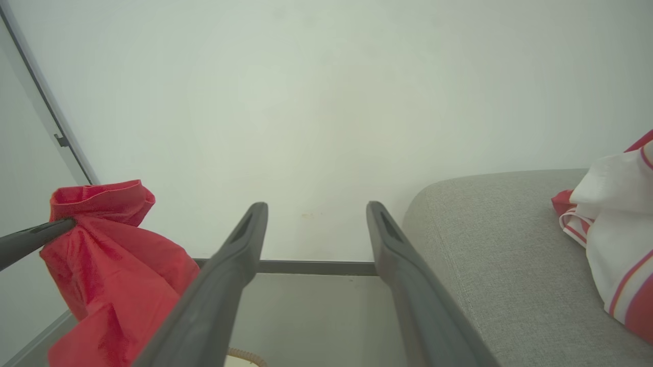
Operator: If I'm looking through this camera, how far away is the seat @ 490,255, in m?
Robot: 0.281 m
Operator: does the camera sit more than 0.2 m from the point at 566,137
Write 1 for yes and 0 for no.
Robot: 1
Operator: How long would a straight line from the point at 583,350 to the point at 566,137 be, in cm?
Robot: 44.5 cm
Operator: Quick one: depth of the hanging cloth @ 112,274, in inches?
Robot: 8.8 in
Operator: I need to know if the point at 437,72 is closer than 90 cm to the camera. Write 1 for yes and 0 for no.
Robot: 1
